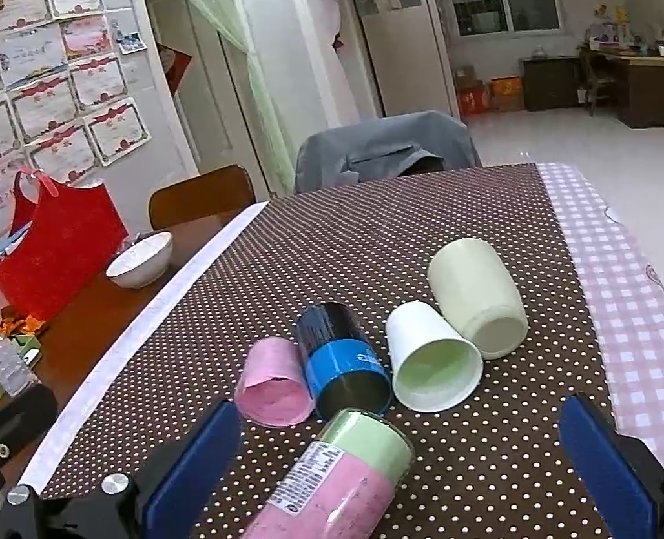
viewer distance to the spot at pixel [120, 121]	1.33 m
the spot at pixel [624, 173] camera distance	2.08 m
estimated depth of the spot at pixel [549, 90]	3.75 m
